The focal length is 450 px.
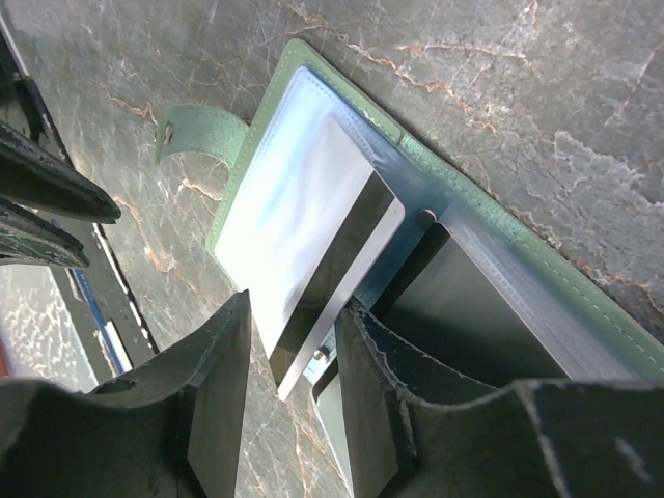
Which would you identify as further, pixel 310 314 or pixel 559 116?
pixel 310 314

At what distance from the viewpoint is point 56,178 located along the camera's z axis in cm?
12.9

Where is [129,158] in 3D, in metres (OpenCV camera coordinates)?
(-0.119, -0.053, 0.253)

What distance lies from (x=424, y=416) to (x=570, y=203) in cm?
8.5

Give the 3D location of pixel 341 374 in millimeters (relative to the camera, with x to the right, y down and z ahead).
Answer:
(3, 36, 131)

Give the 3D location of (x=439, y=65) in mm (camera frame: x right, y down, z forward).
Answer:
(29, -51, 126)

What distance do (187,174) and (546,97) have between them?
16.2 cm

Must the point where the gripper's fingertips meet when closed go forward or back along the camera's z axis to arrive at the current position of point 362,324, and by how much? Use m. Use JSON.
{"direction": "back", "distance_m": 0.037}

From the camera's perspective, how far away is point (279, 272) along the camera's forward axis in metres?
0.161

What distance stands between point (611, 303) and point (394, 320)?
0.171ft

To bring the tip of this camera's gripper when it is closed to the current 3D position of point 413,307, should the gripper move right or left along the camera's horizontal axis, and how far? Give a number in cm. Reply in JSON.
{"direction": "right", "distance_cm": 3.5}

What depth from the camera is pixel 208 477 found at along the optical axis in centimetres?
7.6

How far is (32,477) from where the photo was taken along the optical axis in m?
0.032

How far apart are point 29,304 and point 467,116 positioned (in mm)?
496

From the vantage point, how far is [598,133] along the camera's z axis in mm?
106

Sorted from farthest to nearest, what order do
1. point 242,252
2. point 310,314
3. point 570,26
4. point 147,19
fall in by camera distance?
point 147,19, point 242,252, point 310,314, point 570,26

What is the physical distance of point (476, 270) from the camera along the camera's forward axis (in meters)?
0.111

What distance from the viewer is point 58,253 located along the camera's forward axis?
0.408ft

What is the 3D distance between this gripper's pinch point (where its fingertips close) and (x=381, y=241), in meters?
0.044

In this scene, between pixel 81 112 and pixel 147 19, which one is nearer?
pixel 147 19

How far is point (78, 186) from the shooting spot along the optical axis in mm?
131

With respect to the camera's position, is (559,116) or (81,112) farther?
(81,112)

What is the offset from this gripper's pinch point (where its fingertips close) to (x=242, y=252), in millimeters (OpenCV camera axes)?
(-24, -16, 35)

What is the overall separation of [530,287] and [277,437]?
14.8 cm

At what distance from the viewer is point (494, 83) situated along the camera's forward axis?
118 millimetres

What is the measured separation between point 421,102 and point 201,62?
110mm

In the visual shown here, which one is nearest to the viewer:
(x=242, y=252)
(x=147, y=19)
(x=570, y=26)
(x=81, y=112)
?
(x=570, y=26)
